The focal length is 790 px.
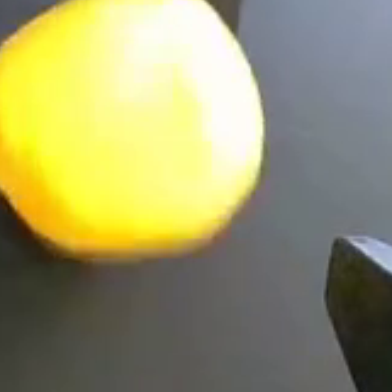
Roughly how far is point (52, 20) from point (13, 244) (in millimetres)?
56

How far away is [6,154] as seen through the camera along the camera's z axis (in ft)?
0.446

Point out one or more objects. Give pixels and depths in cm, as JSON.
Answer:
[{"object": "lemon", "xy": [120, 118], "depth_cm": 13.1}]

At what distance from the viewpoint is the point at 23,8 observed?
0.674 feet

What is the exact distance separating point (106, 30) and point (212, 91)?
0.067ft

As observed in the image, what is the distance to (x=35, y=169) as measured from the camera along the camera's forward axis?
5.22 inches

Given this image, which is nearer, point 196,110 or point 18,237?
point 196,110

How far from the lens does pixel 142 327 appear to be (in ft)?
0.564

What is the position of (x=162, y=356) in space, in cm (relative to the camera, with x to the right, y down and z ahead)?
(-0.8, 3.3, 17.0)

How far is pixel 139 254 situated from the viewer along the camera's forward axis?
140 mm

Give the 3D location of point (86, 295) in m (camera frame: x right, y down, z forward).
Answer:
(-0.024, 0.021, 0.171)

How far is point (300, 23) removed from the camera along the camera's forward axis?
22.7 cm

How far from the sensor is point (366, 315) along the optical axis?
10.6 centimetres

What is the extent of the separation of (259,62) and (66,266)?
0.080 meters

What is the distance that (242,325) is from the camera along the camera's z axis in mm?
179

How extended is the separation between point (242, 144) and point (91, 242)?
0.030 metres
